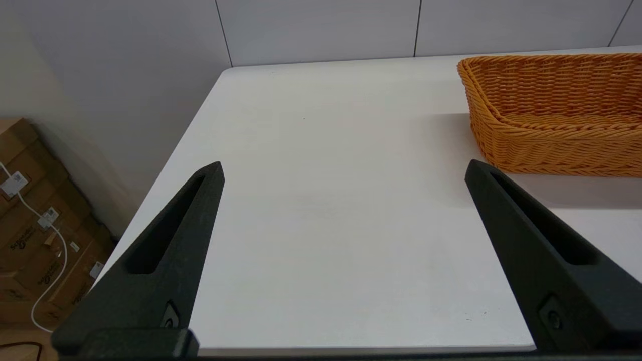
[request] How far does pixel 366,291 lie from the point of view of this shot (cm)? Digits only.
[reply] 30.0
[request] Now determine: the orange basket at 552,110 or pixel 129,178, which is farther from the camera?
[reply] pixel 129,178
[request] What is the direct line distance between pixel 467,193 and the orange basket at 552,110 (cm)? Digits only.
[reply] 23.2
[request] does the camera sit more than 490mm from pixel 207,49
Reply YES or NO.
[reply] YES
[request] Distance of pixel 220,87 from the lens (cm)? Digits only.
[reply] 63.3
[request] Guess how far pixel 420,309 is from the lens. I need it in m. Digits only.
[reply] 0.284
